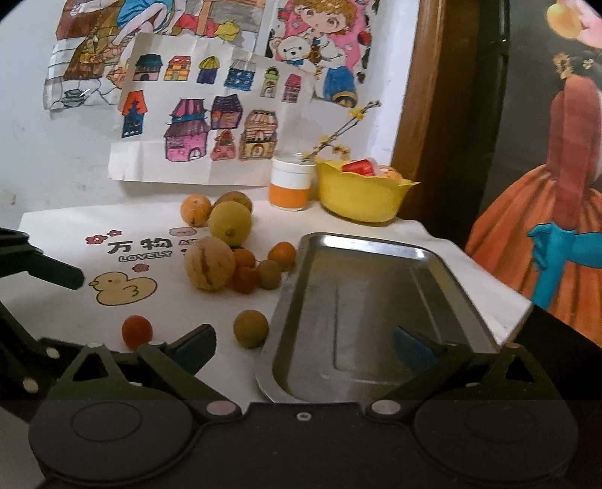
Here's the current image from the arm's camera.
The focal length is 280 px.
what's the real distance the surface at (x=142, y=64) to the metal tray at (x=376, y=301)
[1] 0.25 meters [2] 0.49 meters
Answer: 2
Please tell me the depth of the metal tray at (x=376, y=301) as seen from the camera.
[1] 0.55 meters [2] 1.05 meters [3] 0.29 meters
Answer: 3
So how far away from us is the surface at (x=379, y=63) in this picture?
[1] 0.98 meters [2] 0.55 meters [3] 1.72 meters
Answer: 2
